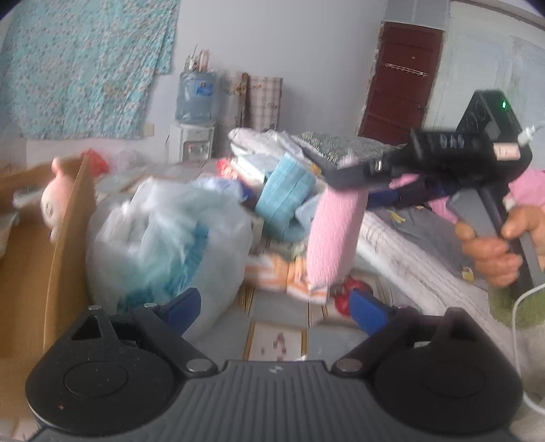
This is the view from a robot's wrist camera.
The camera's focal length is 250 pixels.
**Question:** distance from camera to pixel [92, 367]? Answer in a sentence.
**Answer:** In camera coordinates, pixel [92, 367] has a depth of 4.9 cm.

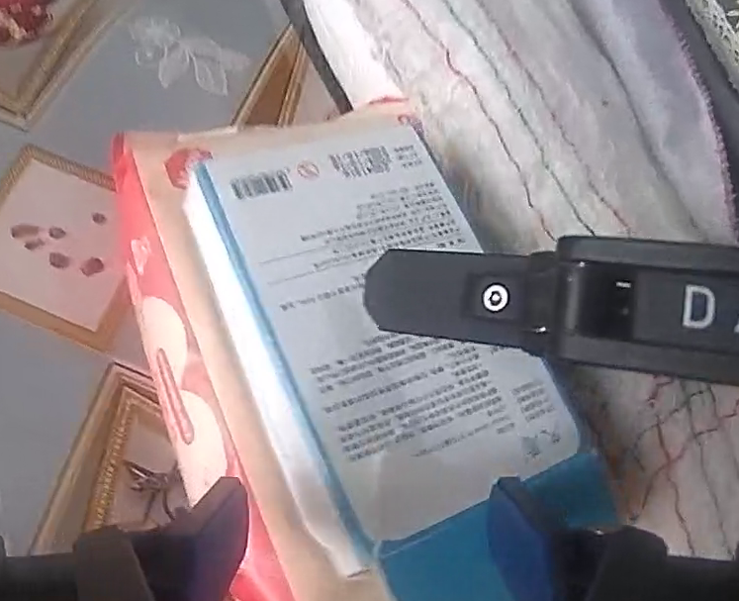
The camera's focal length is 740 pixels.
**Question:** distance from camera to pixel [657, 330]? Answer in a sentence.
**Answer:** In camera coordinates, pixel [657, 330] has a depth of 10.9 cm.

